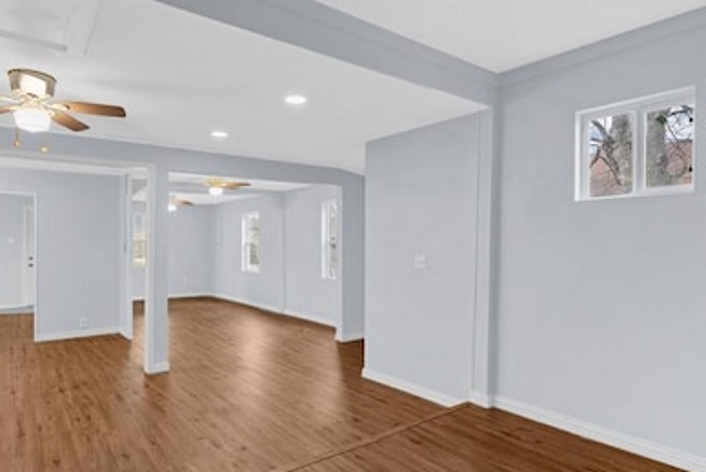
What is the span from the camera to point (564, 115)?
3.31 metres

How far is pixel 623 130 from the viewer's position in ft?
10.4

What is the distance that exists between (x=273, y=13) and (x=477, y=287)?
2.58m

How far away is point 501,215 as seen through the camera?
3662 millimetres

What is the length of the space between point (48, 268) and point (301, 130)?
172 inches

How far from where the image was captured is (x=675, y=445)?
283 cm

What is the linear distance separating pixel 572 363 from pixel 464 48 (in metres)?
2.28

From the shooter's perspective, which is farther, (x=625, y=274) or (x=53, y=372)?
(x=53, y=372)

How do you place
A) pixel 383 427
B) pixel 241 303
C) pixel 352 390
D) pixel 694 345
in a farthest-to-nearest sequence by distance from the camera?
1. pixel 241 303
2. pixel 352 390
3. pixel 383 427
4. pixel 694 345

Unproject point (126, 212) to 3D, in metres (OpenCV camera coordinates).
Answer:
(-3.49, -0.36, 6.30)

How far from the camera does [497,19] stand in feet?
8.80

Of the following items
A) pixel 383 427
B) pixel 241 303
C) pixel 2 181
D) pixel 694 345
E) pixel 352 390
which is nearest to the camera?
pixel 694 345

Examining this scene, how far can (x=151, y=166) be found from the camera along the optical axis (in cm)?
459

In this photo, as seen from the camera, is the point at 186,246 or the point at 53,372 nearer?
the point at 53,372

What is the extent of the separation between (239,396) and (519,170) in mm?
3066

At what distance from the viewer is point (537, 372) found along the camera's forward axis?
11.3 feet

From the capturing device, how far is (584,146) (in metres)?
3.30

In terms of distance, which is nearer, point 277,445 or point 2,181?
point 277,445

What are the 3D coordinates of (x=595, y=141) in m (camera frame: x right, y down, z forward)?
(1.63, -0.65, 3.28)

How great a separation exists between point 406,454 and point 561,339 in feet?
4.51

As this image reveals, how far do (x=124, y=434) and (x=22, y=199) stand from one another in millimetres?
7197

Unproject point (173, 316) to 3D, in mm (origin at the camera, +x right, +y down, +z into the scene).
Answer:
(-3422, 1511, 7856)

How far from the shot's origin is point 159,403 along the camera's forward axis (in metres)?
3.63
